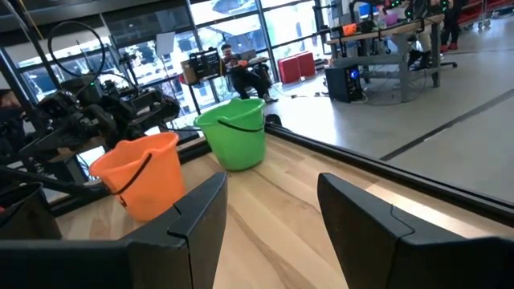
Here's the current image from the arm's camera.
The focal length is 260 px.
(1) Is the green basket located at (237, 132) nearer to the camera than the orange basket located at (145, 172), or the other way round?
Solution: orange basket
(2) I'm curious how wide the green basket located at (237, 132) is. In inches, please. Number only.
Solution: 5
